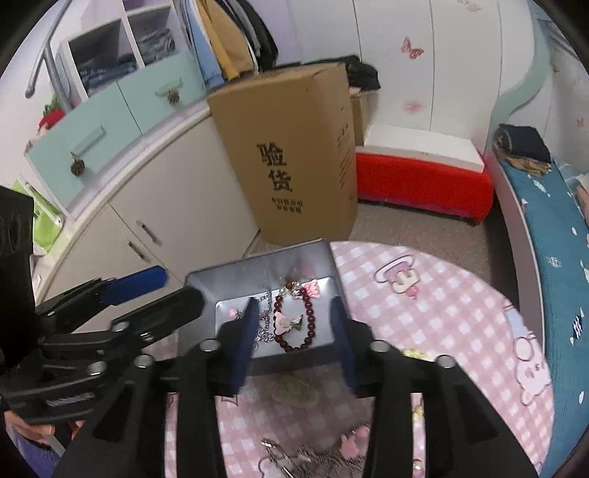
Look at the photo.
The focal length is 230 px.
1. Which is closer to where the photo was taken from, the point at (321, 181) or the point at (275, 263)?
the point at (275, 263)
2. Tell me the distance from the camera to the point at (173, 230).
roughly 72.1 centimeters
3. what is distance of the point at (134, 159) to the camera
roughly 59.4 centimeters
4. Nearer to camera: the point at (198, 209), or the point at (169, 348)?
the point at (169, 348)
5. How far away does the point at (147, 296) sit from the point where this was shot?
roughly 64.4 centimeters
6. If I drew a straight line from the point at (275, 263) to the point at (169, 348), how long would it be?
roughly 17.6 centimeters
